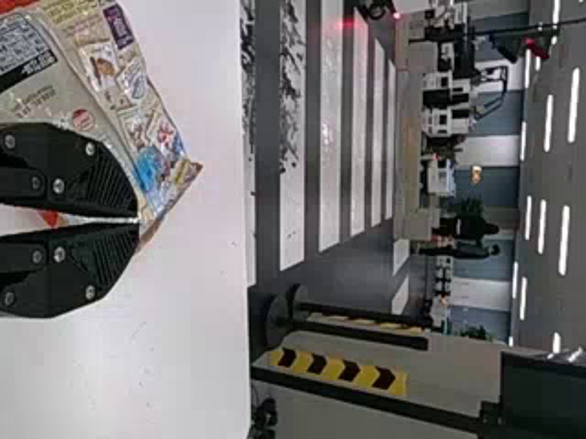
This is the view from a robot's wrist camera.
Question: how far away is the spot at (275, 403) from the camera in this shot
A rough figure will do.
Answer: approximately 8 ft

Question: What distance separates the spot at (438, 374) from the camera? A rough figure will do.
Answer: approximately 7 ft

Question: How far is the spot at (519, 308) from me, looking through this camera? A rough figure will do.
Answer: approximately 37 ft

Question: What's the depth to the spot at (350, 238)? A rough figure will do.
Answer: approximately 13 ft

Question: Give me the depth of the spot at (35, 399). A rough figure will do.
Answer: approximately 1 ft

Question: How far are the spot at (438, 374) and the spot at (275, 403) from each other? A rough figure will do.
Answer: approximately 3 ft

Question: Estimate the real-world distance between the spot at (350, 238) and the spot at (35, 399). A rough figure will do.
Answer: approximately 13 ft

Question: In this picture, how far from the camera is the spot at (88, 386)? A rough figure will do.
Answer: approximately 1 ft

